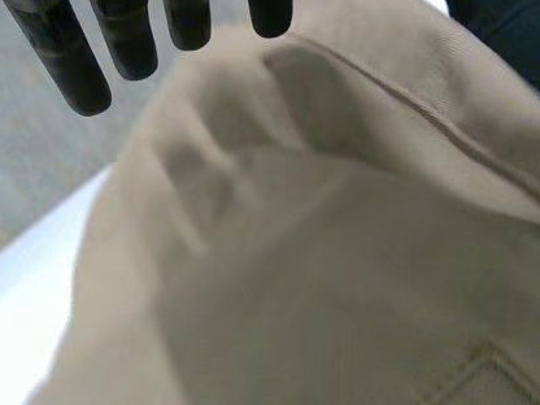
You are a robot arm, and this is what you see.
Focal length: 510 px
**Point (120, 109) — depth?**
26.5 in.

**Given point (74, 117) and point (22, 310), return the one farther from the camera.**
Point (74, 117).

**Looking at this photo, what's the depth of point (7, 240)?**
26.1 in.

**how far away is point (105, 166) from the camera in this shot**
26.9 in.

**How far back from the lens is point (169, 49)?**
26.4 in.

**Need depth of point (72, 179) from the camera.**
26.6 in.

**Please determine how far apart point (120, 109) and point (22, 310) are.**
11.5 in.

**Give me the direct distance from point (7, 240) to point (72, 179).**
4.5 in.

